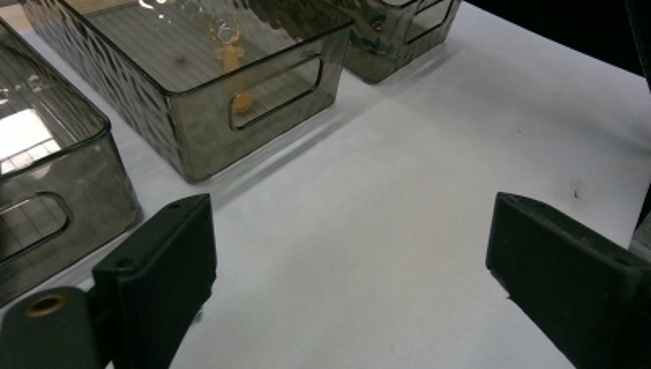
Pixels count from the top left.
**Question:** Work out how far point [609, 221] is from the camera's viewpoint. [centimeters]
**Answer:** About 27.1 cm

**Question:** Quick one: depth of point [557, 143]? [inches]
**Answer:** About 12.8 in

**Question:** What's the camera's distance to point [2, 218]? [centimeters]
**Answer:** About 20.2 cm

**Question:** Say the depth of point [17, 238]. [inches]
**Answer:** About 7.7 in

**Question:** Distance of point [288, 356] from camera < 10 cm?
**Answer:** No

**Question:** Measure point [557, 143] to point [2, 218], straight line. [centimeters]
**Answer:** About 42.5 cm

